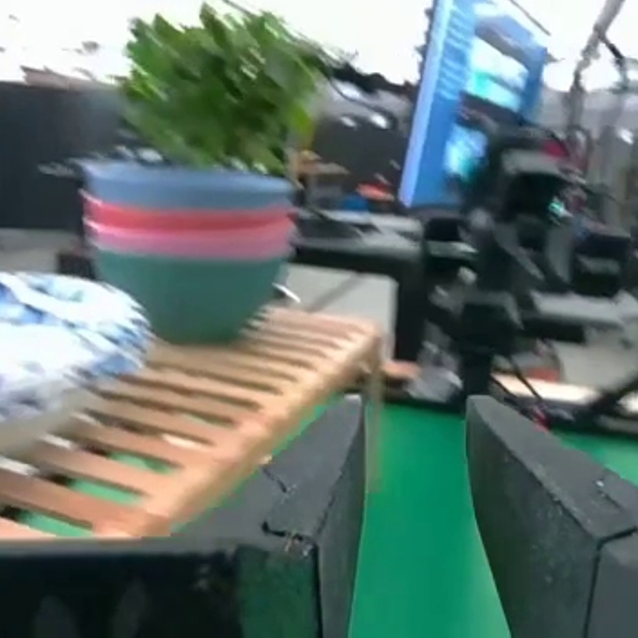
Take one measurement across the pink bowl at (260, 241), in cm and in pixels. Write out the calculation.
Real size ≈ 13.6 cm
Opposite edges: (91, 240), (289, 239)
Apparent size = √((289 - 91)² + (240 - 239)²) = 198 px
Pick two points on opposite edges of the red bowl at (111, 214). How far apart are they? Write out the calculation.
Real size ≈ 12.8 cm
Opposite edges: (86, 209), (276, 221)
Apparent size = √((276 - 86)² + (221 - 209)²) = 190 px
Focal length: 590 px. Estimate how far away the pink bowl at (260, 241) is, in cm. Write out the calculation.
Depth = focal length · real size / apparent size = 590 · 13.6 / 198 = 40.5 cm
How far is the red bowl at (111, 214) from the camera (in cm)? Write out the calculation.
Depth = focal length · real size / apparent size = 590 · 12.8 / 190 = 39.7 cm
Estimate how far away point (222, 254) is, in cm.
39.4
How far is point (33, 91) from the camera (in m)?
4.683
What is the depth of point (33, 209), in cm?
490.4
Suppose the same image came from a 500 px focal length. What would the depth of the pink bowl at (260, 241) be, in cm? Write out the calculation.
Depth = focal length · real size / apparent size = 500 · 13.6 / 198 = 34.3 cm
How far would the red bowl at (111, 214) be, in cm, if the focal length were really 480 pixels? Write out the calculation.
Depth = focal length · real size / apparent size = 480 · 12.8 / 190 = 32.3 cm
